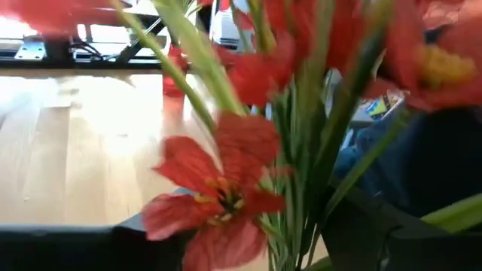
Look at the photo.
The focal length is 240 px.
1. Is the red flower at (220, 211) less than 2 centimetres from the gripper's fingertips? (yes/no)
No
